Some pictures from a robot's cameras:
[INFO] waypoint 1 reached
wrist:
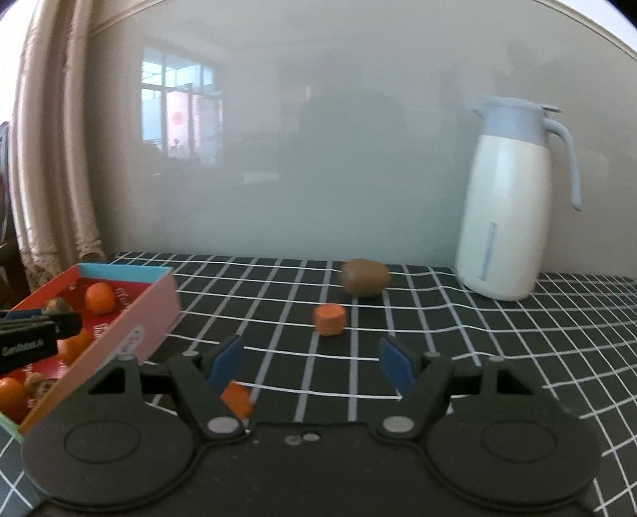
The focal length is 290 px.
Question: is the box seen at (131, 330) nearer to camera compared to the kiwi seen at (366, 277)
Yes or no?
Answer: yes

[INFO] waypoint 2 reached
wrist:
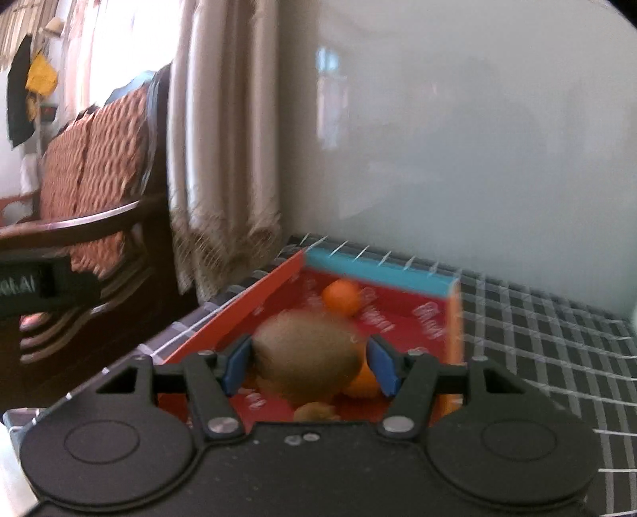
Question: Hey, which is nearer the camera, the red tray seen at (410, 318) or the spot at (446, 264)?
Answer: the red tray seen at (410, 318)

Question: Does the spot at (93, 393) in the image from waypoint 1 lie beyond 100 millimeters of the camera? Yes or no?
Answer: no

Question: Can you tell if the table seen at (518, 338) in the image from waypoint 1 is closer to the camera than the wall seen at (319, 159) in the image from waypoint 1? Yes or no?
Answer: yes

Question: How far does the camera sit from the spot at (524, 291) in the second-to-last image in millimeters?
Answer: 328 millimeters

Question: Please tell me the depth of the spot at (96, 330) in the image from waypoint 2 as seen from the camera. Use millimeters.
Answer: 503 millimeters

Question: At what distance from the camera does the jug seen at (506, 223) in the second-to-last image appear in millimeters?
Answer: 303 millimeters

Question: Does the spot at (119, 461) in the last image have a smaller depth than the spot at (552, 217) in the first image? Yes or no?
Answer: yes

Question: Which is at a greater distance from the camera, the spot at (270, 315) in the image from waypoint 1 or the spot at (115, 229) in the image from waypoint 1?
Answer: the spot at (115, 229) in the image from waypoint 1

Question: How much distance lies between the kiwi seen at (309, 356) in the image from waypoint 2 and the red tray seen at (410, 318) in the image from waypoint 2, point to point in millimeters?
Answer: 204 millimeters

